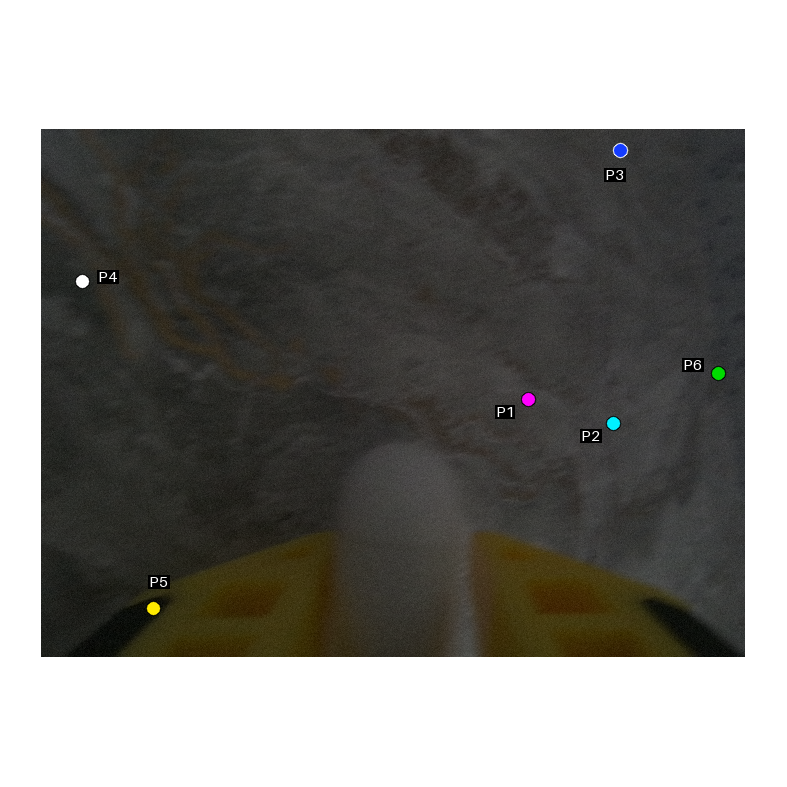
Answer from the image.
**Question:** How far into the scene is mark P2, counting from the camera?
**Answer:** About 0.252 meters from the camera.

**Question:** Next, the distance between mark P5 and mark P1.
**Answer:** Somewhere around 0.161 meters.

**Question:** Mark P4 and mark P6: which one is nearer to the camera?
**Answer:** Mark P4 sits closer.

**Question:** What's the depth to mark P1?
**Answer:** 0.188 meters.

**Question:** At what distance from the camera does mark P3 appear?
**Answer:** I'd estimate 0.297 meters.

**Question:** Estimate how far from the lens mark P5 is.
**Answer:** It's about 0.060 meters away.

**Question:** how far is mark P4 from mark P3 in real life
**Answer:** It's about 0.341 meters.

